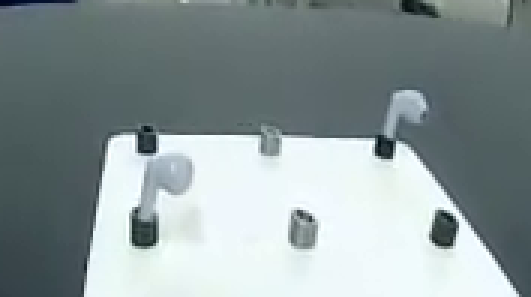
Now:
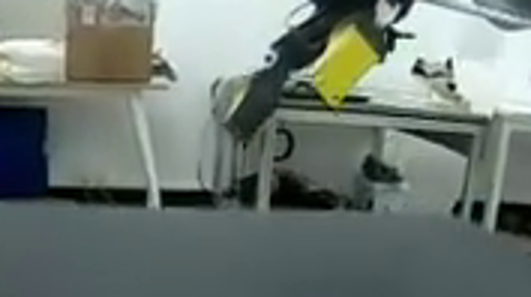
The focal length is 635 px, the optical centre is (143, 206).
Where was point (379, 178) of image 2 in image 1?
[418, 18]
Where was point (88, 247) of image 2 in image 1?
[128, 39]
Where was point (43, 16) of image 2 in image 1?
out of view
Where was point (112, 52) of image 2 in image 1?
out of view
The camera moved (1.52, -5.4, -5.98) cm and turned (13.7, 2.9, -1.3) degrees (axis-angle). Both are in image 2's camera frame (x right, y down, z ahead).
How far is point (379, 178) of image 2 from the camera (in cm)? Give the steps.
Same point in image 1: (418, 18)
Lens distortion: too large to triangulate
Depth by eye ≈ 300.0 cm
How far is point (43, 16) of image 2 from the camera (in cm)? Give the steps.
Same point in image 1: out of view, so can't triangulate
Depth by eye ≈ 293.4 cm
